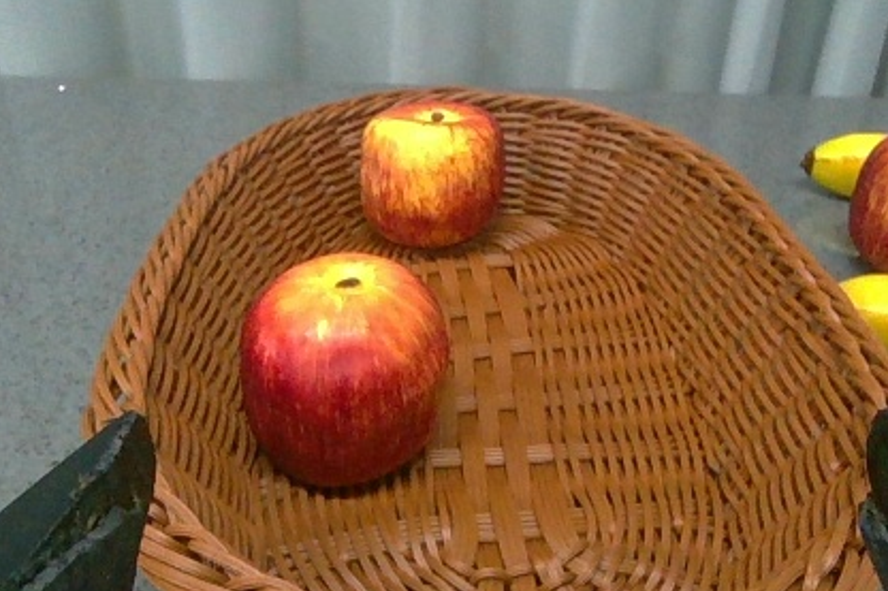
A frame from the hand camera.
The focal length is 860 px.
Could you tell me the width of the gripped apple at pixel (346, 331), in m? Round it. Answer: 0.07
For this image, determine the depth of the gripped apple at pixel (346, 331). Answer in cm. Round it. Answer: 26
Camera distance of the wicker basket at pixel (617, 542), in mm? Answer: 260
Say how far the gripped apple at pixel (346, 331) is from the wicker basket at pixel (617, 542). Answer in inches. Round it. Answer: 4
